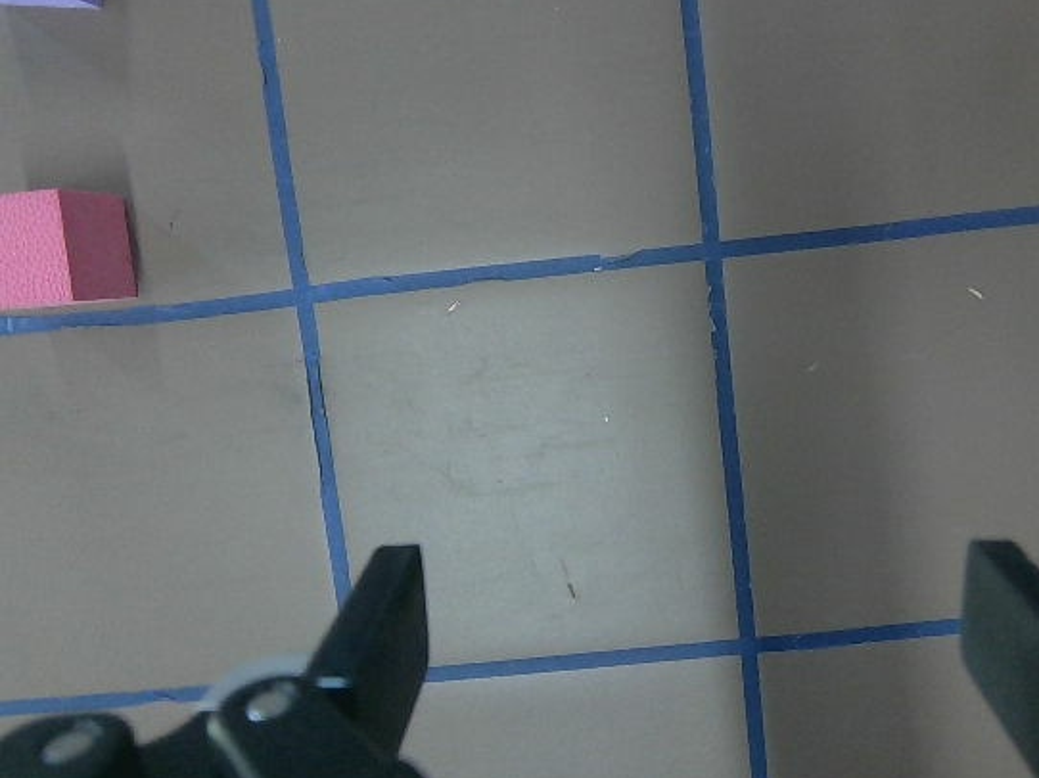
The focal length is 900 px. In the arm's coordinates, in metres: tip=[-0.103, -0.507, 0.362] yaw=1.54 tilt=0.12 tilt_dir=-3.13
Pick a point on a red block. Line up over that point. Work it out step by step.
Red block: pixel (66, 248)
Where the gripper would land: (667, 353)
Error right in the image ≈ -0.313 m
Error up in the image ≈ 0.065 m
Image right, in the arm's axes = (cos(yaw), sin(yaw)) = (cos(1.54), sin(1.54)) = (0.031, 1.000)
Image up, in the arm's axes = (-sin(yaw), cos(yaw)) = (-1.000, 0.031)
Move = error right × image right + error up × image up = -0.313 × (0.031, 1.000) + 0.065 × (-1.000, 0.031) = (-0.075, -0.311) m
New position = tip + move = (-0.103, -0.507) + (-0.075, -0.311) = (-0.178, -0.818) m
Distance to move = √((-0.075)² + (-0.311)²) = 0.320 m
Lined up to begin with (within 0.02 m)? 0.320 ≥ 0.02, so no
